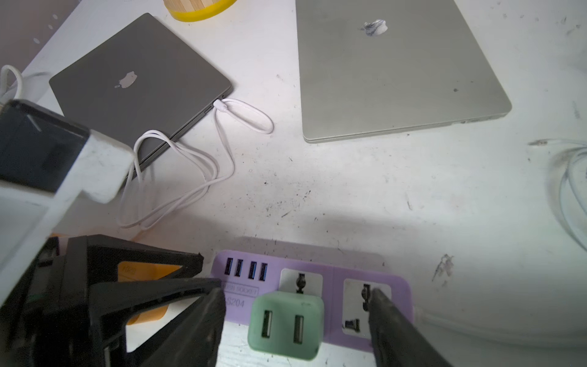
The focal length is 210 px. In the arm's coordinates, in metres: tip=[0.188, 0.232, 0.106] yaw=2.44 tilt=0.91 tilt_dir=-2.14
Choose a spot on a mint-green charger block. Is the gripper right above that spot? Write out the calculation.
Mint-green charger block: at (286, 324)
Where the gripper would land: (302, 296)
Offset right in the image ≈ -0.010 m
Offset up in the image ≈ -0.013 m
Image right, in the arm's axes = (cos(yaw), sin(yaw)) = (cos(2.44), sin(2.44)) = (-0.764, 0.645)
Image up, in the arm's axes = (-sin(yaw), cos(yaw)) = (-0.645, -0.764)
Move = offset right · image right + offset up · image up = -0.010 · (-0.764, 0.645) + (-0.013) · (-0.645, -0.764) = (0.016, 0.003) m
Target = tip + move = (0.188, 0.232) + (0.016, 0.003) = (0.204, 0.235) m
Distance to move = √(0.016² + 0.003²) = 0.016 m
Lined up (within 0.02 m)? 0.016 < 0.02, so yes
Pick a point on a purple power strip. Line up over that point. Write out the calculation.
Purple power strip: at (317, 268)
Where the gripper would land: (302, 296)
Offset right in the image ≈ 0.007 m
Offset up in the image ≈ 0.016 m
Image right, in the arm's axes = (cos(yaw), sin(yaw)) = (cos(2.44), sin(2.44)) = (-0.764, 0.645)
Image up, in the arm's axes = (-sin(yaw), cos(yaw)) = (-0.645, -0.764)
Move = offset right · image right + offset up · image up = 0.007 · (-0.764, 0.645) + 0.016 · (-0.645, -0.764) = (-0.016, -0.008) m
Target = tip + move = (0.188, 0.232) + (-0.016, -0.008) = (0.172, 0.224) m
Distance to move = √((-0.016)² + (-0.008)²) = 0.018 m
Lined up before moving (within 0.02 m)? 0.018 < 0.02, so yes
